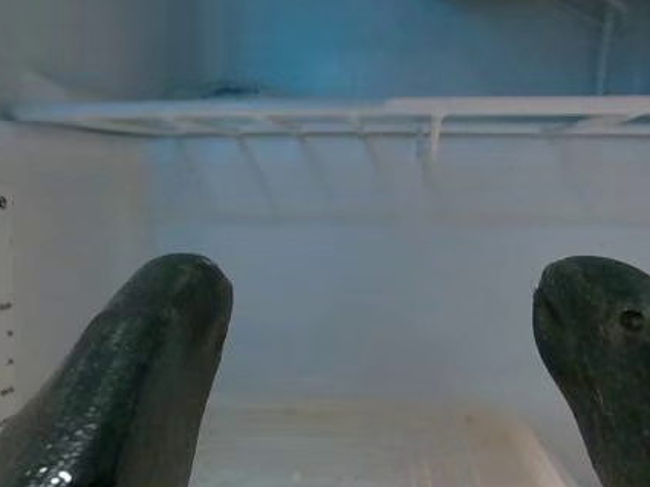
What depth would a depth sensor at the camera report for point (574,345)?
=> About 86 millimeters
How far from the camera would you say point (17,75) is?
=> About 231 millimeters
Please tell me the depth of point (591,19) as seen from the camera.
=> About 413 millimeters
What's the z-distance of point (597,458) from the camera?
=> About 83 millimeters
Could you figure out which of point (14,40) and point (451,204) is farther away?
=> Point (451,204)
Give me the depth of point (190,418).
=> About 83 millimeters
